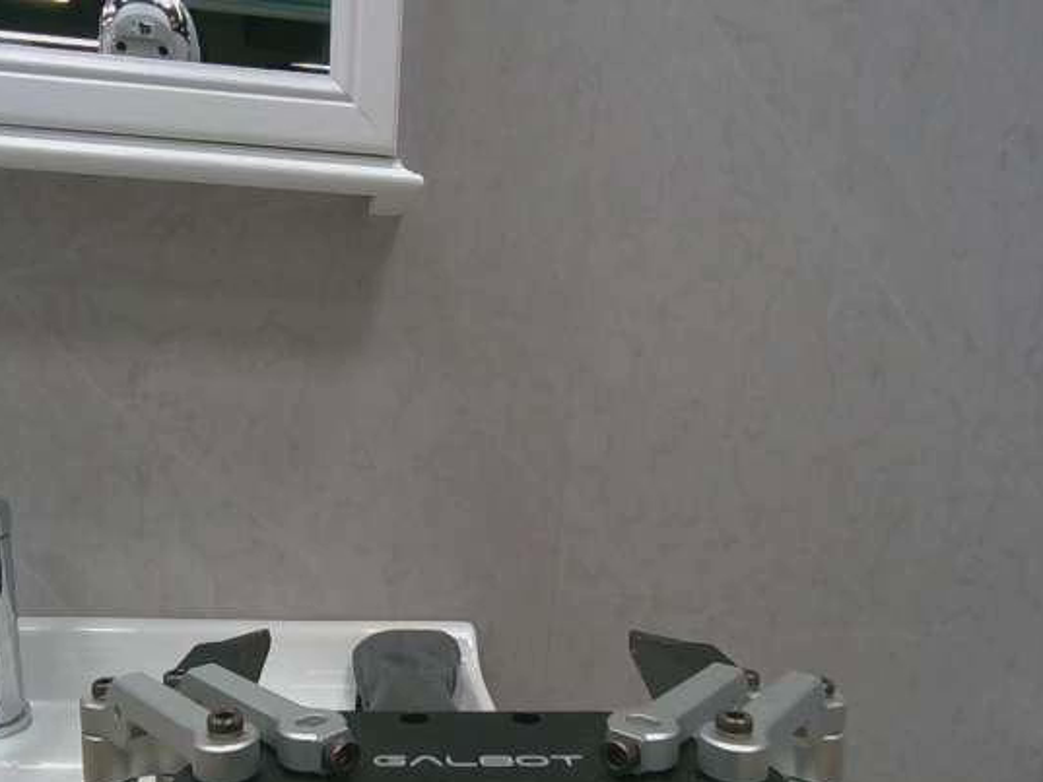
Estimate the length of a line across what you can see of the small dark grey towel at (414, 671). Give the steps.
Real size ≈ 8.5 cm
Edges: (354, 671), (457, 671)
Size in pixels = 457 - 354 = 103 px
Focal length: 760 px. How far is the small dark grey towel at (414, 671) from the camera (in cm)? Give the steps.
Distance = focal length · real size / size in pixels = 760 · 8.5 / 103 = 62.7 cm
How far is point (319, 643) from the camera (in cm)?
66.7
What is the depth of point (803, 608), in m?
0.747
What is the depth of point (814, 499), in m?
0.726
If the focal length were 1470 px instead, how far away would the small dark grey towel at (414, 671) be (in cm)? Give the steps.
Distance = focal length · real size / size in pixels = 1470 · 8.5 / 103 = 121.3 cm
